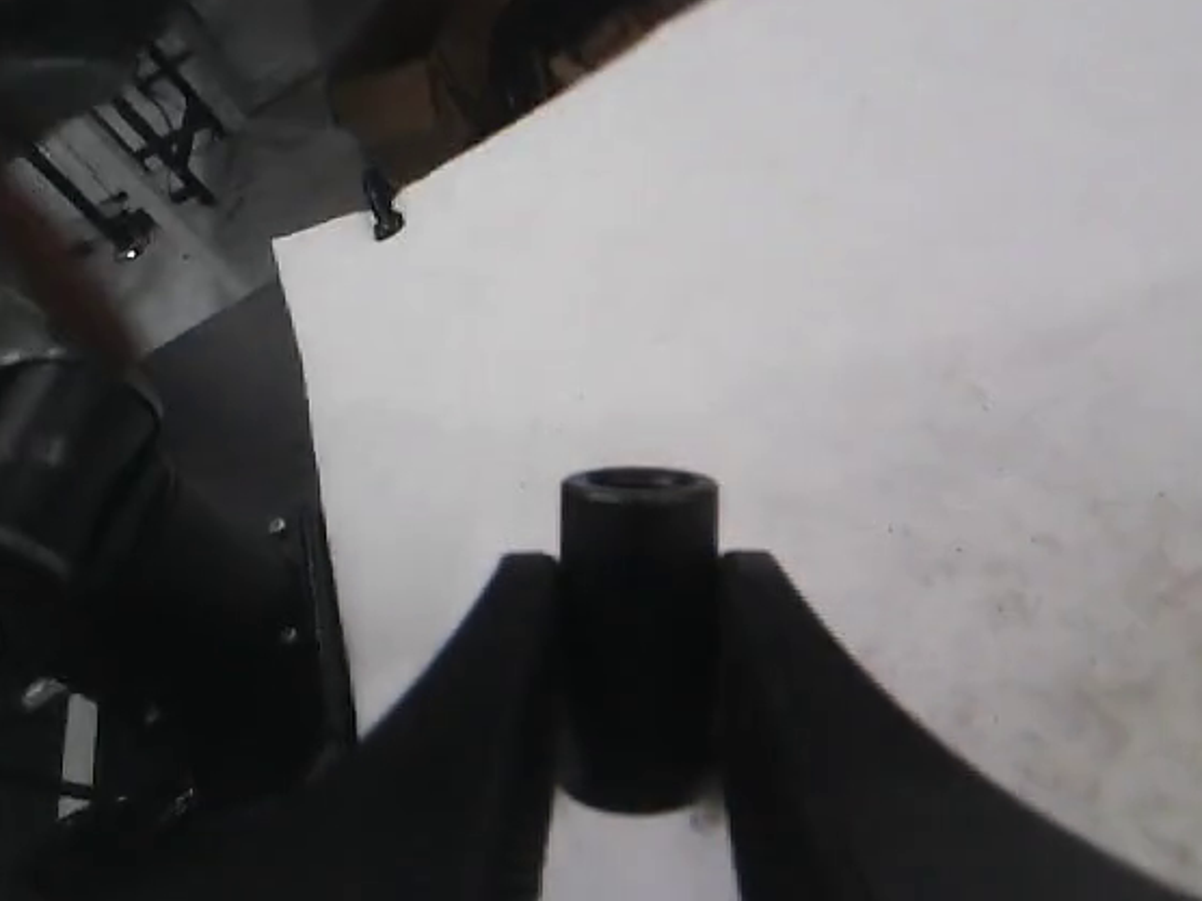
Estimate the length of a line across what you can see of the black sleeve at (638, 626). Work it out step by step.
Real size ≈ 3.4 cm
Edges: (638, 467), (638, 813)
Apparent size = 813 − 467 = 346 px
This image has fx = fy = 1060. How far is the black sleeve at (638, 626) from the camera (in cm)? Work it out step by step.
Depth = focal length × real size ÷ apparent size = 1060 × 3.4 ÷ 346 = 10.4 cm
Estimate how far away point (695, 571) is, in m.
0.110
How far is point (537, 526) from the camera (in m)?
0.489
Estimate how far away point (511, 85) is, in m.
2.107
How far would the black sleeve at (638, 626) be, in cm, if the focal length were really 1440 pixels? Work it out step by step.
Depth = focal length × real size ÷ apparent size = 1440 × 3.4 ÷ 346 = 14.2 cm
